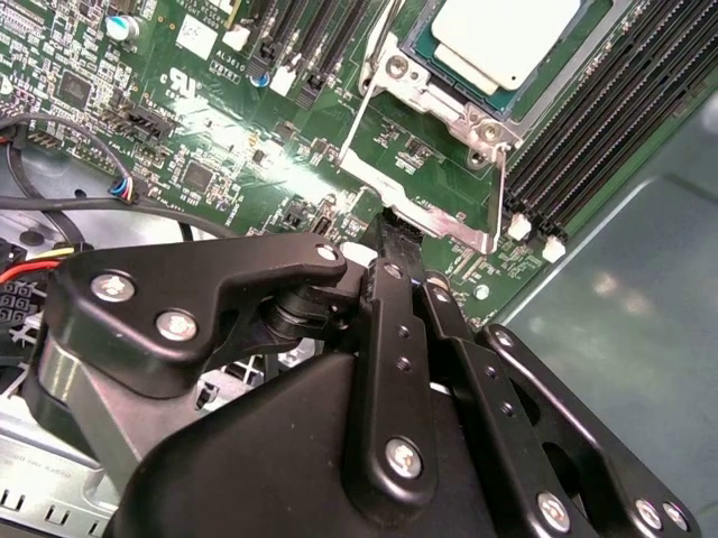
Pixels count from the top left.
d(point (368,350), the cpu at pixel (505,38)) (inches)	5.4
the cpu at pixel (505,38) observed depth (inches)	6.4
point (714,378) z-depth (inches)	9.1
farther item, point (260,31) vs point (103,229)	point (103,229)
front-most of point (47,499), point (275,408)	point (275,408)
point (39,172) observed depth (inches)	8.4
